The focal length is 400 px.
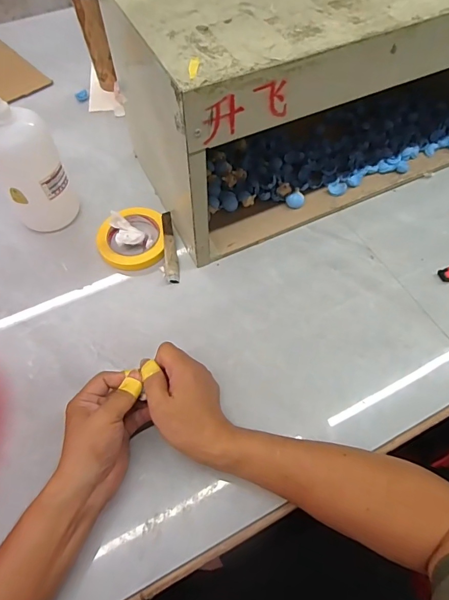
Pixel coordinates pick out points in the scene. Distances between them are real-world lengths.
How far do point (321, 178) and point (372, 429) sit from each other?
386 millimetres

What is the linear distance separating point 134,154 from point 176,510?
1.832ft

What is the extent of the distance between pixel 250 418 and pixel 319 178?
39.5cm

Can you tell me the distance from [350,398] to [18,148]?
1.734 ft

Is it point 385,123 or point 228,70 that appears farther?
point 385,123

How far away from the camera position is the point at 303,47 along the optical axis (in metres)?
0.378

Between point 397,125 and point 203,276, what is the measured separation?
0.455 metres

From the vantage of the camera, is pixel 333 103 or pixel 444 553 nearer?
pixel 444 553

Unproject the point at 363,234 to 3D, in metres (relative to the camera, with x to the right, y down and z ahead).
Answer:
(0.211, -0.101, 0.612)

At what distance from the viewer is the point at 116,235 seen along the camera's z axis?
58.1cm

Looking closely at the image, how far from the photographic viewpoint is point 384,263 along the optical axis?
0.587 m

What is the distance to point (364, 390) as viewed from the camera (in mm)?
501

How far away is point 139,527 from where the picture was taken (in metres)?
0.432

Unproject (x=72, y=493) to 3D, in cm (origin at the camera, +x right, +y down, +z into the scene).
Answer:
(-14.1, 17.7, 38.0)

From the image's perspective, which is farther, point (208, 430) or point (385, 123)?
point (385, 123)

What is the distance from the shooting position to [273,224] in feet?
2.021

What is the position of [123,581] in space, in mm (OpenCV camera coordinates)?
(-99, 272, 408)

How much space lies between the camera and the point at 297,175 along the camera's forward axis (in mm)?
648

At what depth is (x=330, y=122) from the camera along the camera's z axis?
708 millimetres

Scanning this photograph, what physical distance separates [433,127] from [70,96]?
2.266 feet

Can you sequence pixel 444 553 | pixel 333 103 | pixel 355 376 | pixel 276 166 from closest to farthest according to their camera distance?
pixel 444 553 < pixel 333 103 < pixel 355 376 < pixel 276 166

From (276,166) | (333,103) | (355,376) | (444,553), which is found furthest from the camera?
(276,166)

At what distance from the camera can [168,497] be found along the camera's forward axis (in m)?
0.446
